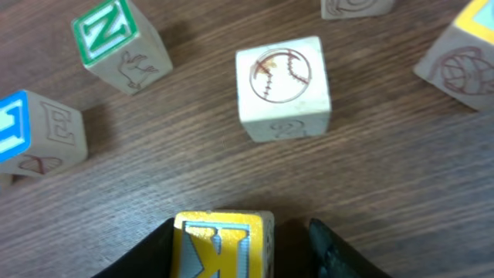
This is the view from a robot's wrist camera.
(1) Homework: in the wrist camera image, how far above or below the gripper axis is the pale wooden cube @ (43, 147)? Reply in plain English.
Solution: In the gripper frame, the vertical correction needed to align with the pale wooden cube @ (43, 147) is 0.021 m up.
